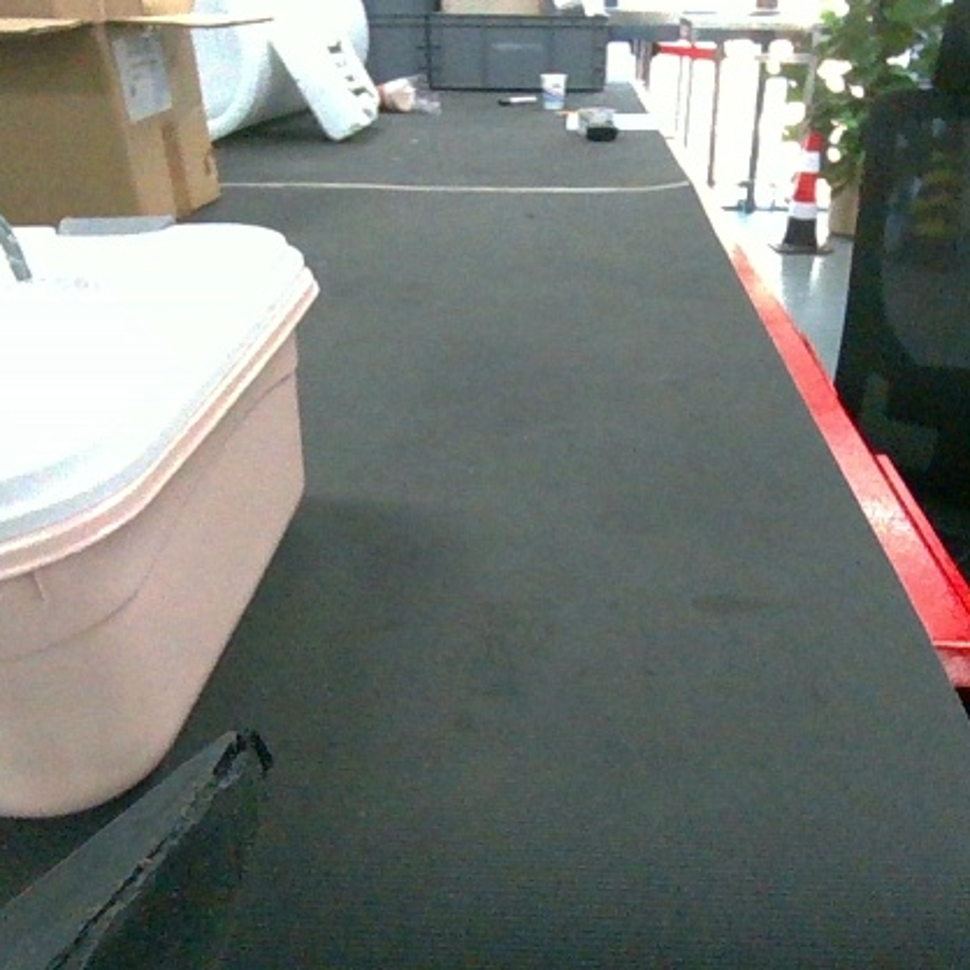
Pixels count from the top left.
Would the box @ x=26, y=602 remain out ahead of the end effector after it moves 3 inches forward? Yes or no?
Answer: Yes
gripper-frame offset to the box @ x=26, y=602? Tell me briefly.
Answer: Shift 6.9 inches left, 3.6 inches down and 6.5 inches forward.
